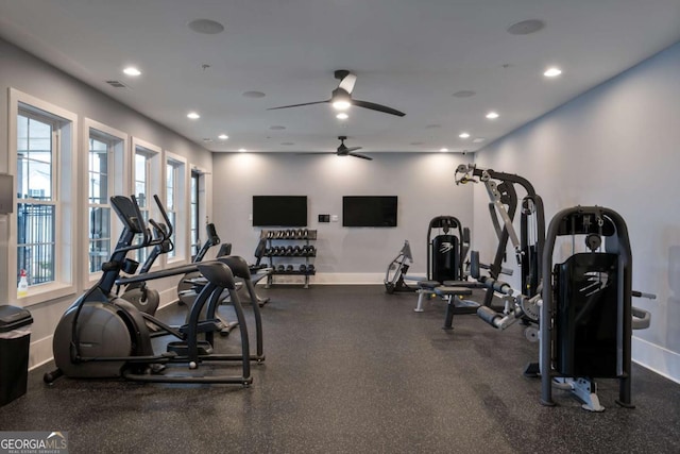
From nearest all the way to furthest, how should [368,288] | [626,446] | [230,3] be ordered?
[626,446] → [230,3] → [368,288]

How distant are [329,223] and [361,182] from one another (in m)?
1.13

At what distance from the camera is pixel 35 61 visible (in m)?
4.02

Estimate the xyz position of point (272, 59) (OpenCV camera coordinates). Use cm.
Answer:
(-64, -158, 409)

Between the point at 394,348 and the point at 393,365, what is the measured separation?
56 centimetres

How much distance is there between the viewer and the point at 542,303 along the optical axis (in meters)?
3.10

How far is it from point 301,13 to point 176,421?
2977 mm

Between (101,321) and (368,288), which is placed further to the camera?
(368,288)

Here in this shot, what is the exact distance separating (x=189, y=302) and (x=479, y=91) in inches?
166

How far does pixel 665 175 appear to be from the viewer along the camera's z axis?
3812mm

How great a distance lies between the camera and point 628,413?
2990 millimetres

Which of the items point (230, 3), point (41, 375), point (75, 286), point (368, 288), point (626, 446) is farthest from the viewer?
point (368, 288)

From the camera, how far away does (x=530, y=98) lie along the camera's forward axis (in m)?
5.30

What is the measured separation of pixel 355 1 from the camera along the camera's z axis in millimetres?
3018

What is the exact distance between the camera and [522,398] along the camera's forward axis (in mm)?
3238

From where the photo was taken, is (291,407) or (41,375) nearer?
(291,407)

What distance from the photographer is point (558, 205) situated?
5.68 meters

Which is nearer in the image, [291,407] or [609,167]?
[291,407]

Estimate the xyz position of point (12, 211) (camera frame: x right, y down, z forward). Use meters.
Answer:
(-2.75, -0.13, 3.63)

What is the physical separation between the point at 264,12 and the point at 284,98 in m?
2.17

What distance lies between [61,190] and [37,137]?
0.56 metres

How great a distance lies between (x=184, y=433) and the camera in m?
2.69

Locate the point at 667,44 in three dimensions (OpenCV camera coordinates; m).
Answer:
(2.79, -1.56, 3.69)
